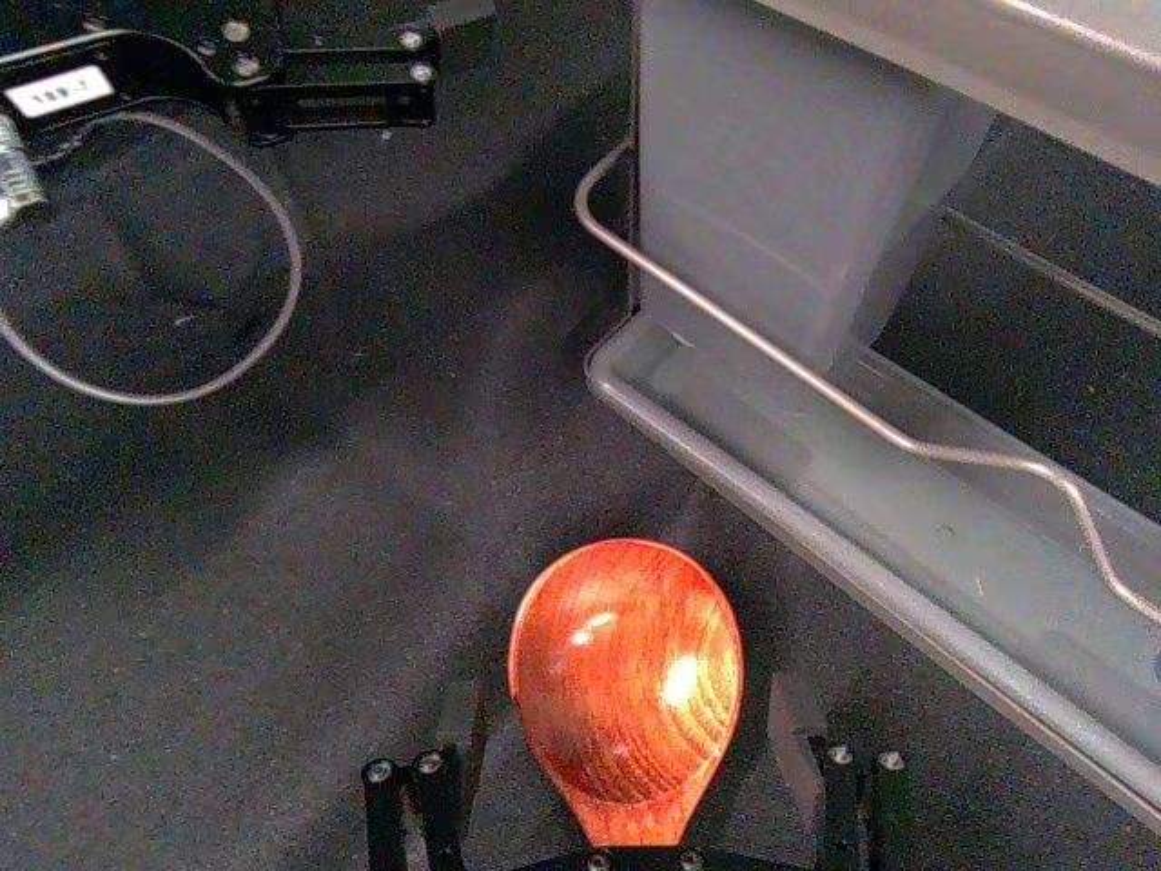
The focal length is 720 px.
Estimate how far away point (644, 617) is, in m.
0.189
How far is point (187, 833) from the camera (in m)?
0.195
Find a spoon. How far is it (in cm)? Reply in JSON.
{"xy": [626, 645], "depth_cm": 18.8}
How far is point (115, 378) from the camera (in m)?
0.262
